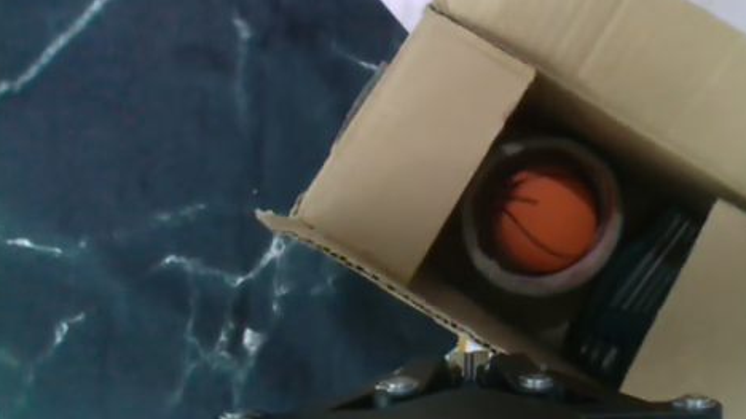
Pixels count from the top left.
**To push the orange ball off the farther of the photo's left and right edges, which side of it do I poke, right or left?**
right

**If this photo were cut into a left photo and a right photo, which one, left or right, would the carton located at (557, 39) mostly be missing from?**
left

